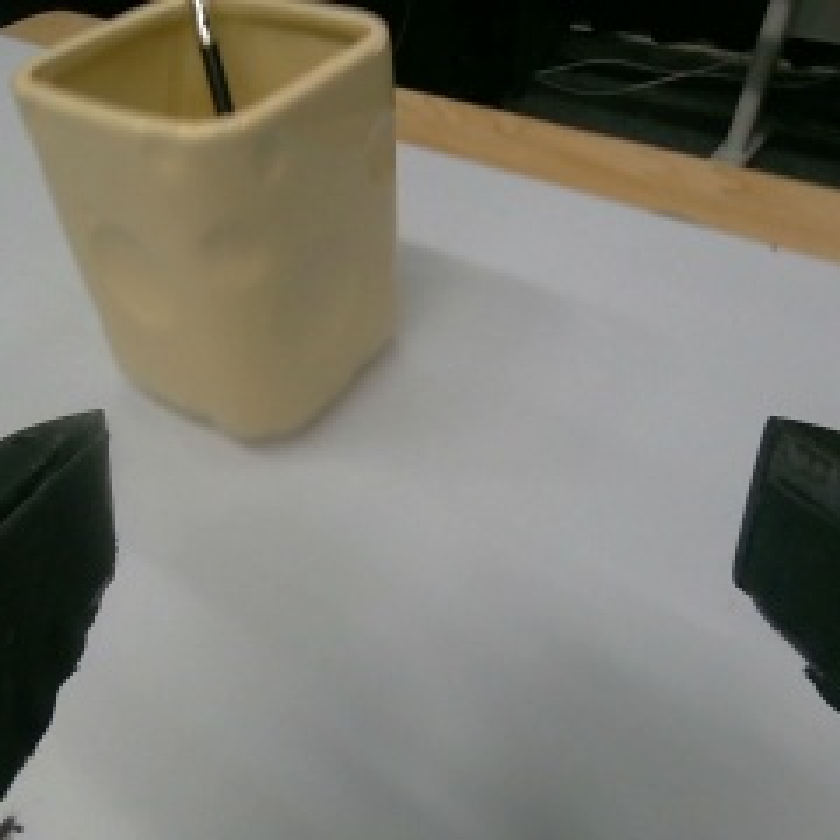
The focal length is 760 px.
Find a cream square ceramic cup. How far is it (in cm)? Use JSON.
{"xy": [229, 211], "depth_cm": 18.3}
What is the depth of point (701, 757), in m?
0.18
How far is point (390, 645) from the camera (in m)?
0.20
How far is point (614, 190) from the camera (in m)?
0.39
